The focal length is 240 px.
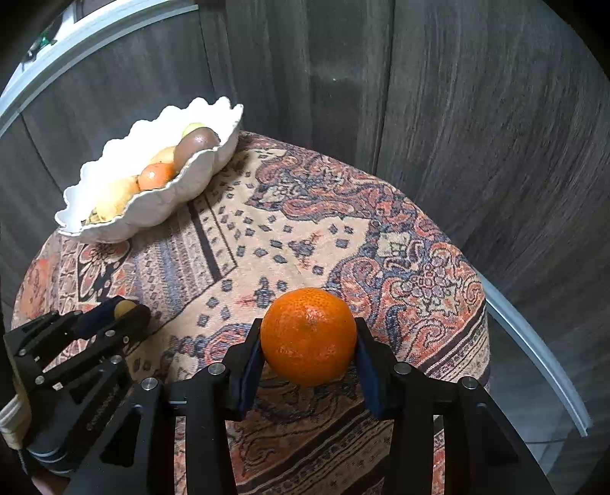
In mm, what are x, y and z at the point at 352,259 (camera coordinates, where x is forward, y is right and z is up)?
(182, 35, 2)

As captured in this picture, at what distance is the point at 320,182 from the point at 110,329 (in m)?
0.229

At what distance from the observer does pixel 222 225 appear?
213 mm

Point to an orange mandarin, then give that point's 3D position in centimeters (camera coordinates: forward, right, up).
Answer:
[309, 335], at (8.8, 0.0, -2.9)

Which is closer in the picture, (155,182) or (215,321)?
(215,321)

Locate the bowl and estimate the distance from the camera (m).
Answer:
[145, 213], 0.171 m

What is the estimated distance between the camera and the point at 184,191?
0.192 metres

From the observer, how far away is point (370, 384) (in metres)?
0.073

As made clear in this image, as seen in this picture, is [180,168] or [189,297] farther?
[180,168]

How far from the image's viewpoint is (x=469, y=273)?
0.543ft

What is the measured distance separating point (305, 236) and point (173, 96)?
17.01 inches

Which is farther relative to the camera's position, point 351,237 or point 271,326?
point 351,237

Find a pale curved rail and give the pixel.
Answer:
(534, 354)

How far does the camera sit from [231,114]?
9.84 inches

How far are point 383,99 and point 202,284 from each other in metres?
0.248

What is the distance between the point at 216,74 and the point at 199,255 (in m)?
0.431

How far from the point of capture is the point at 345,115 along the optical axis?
244 mm

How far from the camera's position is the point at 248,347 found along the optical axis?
0.090m

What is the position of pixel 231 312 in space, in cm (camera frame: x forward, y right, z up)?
(16.5, -5.6, -3.7)

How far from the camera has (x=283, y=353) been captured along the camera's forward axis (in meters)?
0.088
